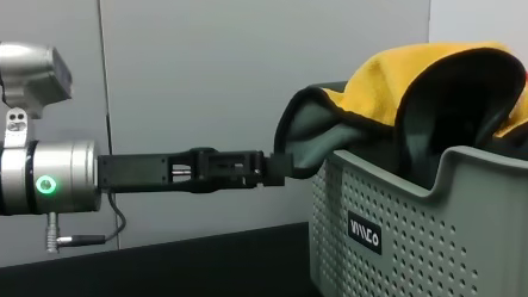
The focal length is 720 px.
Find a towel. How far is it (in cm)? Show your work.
Position in the image: (422, 104)
Edge pixels: (292, 174), (520, 64)
Size in pixels = sqrt((520 - 292)^2 + (174 - 64)^2) = 253 px
True size: about 18.6 cm
Distance = focal length * true size / size in pixels = 720 * 18.6 / 253 = 52.9 cm
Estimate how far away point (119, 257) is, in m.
0.76
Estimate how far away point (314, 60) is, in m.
0.83
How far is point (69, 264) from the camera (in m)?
0.74
